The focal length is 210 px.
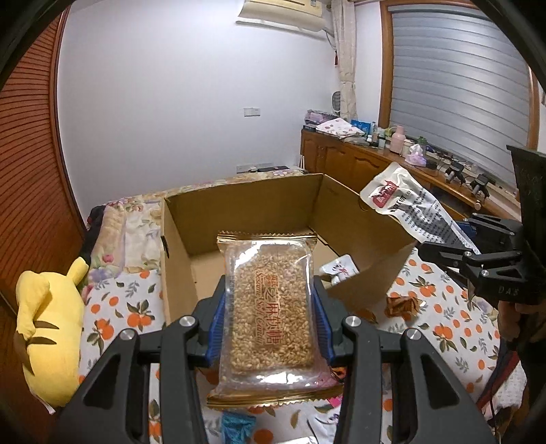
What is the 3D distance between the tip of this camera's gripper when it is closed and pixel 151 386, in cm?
21.5

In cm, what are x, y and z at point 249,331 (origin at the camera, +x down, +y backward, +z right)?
(4.9, -8.9, -1.0)

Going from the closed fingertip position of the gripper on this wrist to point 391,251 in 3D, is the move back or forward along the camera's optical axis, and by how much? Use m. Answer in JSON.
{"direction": "forward", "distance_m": 0.146}

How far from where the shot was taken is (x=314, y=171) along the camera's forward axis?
2.153 meters

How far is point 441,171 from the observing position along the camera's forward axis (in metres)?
1.169

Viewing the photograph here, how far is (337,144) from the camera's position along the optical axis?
5.661ft

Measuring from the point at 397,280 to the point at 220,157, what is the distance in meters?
1.944

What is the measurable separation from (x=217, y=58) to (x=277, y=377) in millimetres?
2113

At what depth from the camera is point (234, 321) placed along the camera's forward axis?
0.301 ft

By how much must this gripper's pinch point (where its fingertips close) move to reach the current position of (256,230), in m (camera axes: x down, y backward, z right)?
(-0.028, -0.269, -0.028)

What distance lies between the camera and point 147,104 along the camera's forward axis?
135.9 centimetres

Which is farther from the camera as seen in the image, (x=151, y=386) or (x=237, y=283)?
(x=151, y=386)

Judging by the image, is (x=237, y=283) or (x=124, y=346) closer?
(x=124, y=346)

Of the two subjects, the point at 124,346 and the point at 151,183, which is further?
the point at 151,183

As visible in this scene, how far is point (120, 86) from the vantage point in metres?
1.136

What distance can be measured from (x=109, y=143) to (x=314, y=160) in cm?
204.4

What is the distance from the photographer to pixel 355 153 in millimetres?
1563

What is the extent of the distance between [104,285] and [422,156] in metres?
1.802

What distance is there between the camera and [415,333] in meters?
0.061

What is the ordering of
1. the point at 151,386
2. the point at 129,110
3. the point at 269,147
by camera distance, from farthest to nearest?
the point at 269,147 → the point at 129,110 → the point at 151,386

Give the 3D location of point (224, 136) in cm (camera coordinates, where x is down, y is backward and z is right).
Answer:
(-86.2, -185.5, -45.1)

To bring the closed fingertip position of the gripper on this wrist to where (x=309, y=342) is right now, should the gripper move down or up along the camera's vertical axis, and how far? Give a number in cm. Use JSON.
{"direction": "down", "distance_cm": 1.9}

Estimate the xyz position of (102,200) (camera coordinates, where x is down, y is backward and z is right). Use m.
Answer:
(-0.254, -1.571, -1.678)

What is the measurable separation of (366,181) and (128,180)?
2128 millimetres

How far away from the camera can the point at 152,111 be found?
1415mm

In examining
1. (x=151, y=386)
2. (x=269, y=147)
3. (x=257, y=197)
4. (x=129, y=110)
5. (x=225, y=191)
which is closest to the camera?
(x=151, y=386)

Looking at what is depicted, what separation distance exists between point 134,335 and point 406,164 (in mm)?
1564
